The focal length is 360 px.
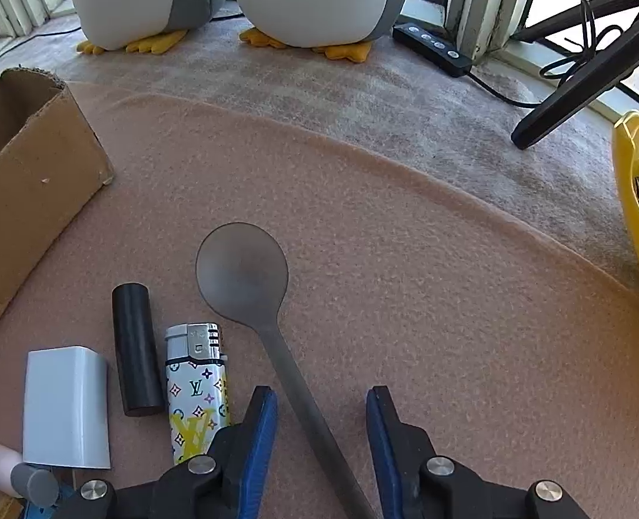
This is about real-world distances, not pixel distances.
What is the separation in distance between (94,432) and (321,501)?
0.088m

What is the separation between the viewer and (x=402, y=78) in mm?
224

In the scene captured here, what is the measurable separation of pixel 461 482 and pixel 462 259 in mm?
105

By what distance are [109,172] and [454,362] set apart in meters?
0.198

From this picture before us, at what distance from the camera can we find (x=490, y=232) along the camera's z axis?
159mm

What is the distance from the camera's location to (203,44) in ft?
0.857

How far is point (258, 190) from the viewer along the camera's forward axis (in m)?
0.171

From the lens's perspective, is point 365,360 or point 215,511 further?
point 365,360

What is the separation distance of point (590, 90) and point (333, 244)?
0.174m

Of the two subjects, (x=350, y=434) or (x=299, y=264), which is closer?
(x=350, y=434)

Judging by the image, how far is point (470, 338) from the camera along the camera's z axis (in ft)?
0.440

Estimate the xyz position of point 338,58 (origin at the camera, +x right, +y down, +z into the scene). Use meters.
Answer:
(0.014, -0.147, 0.235)

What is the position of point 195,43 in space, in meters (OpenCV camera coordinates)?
(-0.107, -0.192, 0.264)

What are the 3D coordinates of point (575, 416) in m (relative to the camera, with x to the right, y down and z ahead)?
(0.110, 0.063, 0.115)

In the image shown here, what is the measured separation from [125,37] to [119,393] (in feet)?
1.020

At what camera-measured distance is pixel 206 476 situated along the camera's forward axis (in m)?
0.068

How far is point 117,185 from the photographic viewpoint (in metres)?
0.178

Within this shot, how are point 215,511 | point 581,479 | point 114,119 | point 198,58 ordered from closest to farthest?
1. point 215,511
2. point 581,479
3. point 114,119
4. point 198,58

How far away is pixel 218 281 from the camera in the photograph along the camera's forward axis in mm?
145

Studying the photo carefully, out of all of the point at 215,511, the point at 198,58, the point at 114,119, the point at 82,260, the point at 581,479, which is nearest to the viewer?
the point at 215,511

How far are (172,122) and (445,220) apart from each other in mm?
169

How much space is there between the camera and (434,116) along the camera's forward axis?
0.203m

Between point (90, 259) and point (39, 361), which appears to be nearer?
point (39, 361)
